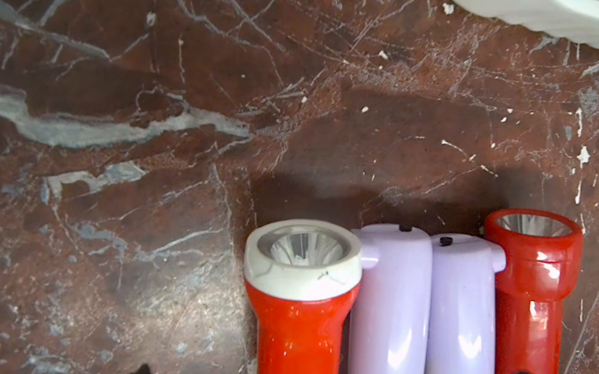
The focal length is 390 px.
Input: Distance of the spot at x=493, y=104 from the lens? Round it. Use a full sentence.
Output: The distance from the camera to the spot at x=493, y=104 is 0.21 meters.
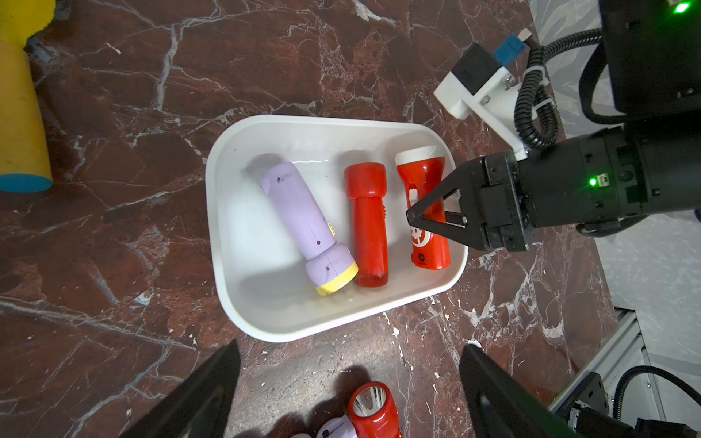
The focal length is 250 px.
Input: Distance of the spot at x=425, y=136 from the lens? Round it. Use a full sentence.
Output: The distance from the camera to the spot at x=425, y=136 is 0.26 meters.
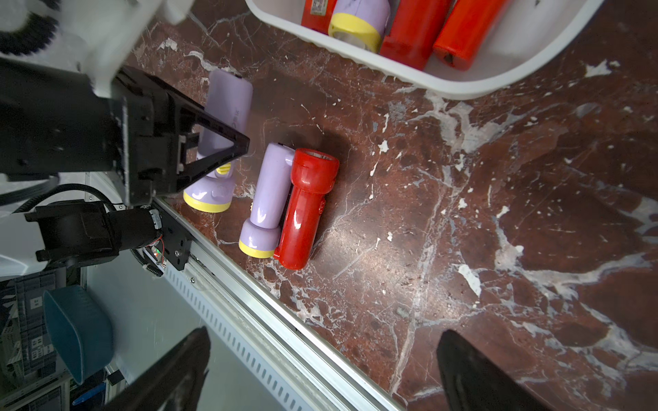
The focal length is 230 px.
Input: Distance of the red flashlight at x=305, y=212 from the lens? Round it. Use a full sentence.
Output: The distance from the camera to the red flashlight at x=305, y=212 is 0.24 meters.
